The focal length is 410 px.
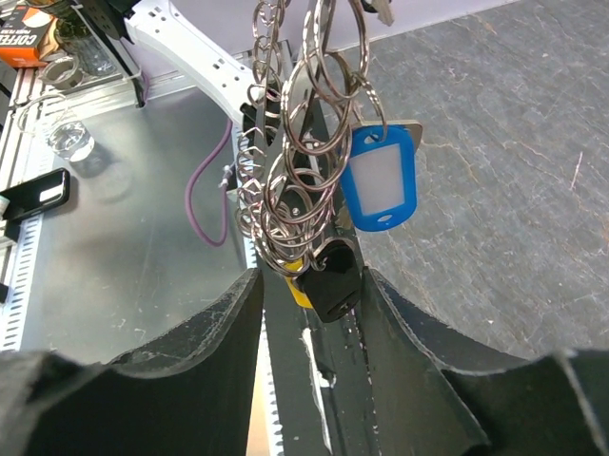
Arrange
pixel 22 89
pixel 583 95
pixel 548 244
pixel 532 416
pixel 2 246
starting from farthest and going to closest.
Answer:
pixel 22 89 > pixel 2 246 > pixel 583 95 > pixel 548 244 > pixel 532 416

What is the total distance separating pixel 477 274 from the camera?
0.503 m

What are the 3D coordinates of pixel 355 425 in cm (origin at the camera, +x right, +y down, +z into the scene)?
(5.7, 21.8, 44.9)

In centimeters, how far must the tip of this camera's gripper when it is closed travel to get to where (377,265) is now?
39.9

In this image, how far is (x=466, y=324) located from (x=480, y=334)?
1.8 centimetres

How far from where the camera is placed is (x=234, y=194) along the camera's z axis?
628mm

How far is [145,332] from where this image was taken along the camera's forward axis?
55.3cm

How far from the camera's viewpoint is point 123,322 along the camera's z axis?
56.7 centimetres

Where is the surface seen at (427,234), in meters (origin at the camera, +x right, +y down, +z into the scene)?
(0.165, 0.008, 0.543)

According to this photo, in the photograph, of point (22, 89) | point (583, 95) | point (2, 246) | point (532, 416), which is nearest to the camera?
point (532, 416)

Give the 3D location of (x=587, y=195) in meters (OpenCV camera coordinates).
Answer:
(0.372, -0.043, 0.523)

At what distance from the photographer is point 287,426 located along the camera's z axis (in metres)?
0.461

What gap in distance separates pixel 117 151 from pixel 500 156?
0.635m

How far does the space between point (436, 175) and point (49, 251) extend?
0.608 metres

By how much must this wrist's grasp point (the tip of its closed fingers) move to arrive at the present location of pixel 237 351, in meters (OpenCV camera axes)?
(-0.018, 0.009, -0.058)

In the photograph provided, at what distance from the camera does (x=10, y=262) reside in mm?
660

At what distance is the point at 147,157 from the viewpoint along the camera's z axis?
28.13 inches

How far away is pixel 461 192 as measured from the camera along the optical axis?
0.563m

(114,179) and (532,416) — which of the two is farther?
(114,179)

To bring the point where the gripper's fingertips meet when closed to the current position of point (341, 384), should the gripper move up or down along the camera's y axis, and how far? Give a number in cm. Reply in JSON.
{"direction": "down", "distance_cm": 16.4}

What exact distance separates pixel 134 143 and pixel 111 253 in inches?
8.54

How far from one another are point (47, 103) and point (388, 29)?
2.294 ft

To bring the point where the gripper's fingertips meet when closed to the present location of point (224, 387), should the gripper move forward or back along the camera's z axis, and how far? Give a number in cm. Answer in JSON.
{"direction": "back", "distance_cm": 7.1}

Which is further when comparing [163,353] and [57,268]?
[57,268]

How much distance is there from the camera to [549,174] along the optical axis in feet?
1.798

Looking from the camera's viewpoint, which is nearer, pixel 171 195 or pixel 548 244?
pixel 548 244

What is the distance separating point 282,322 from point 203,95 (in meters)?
0.466
